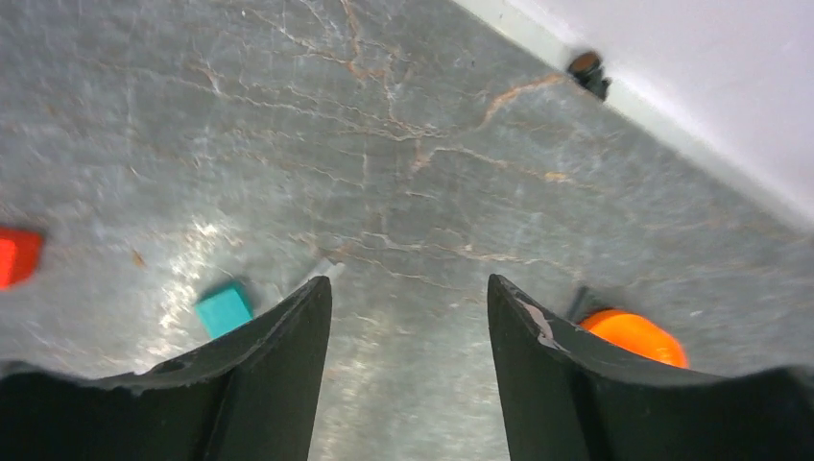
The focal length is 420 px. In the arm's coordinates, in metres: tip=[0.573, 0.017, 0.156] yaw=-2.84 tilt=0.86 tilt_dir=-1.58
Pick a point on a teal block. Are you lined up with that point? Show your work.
Teal block: pixel (225, 309)
Spot straight below the gripper: (342, 244)
Gap right in the picture ≈ -0.073 m
Gap up in the picture ≈ -0.033 m
Picture right, in the arm's axes = (cos(yaw), sin(yaw)) = (cos(-2.84), sin(-2.84)) = (-0.955, -0.297)
Picture up, in the arm's axes = (-sin(yaw), cos(yaw)) = (0.297, -0.955)
Move = gap right × picture right + gap up × picture up = -0.073 × (-0.955, -0.297) + (-0.033) × (0.297, -0.955) = (0.060, 0.053) m
Goal = tip + move = (0.573, 0.017) + (0.060, 0.053) = (0.633, 0.070) m
Distance to move = √(0.060² + 0.053²) = 0.080 m
Lined up (within 0.02 m)? 0.080 ≥ 0.02, so no
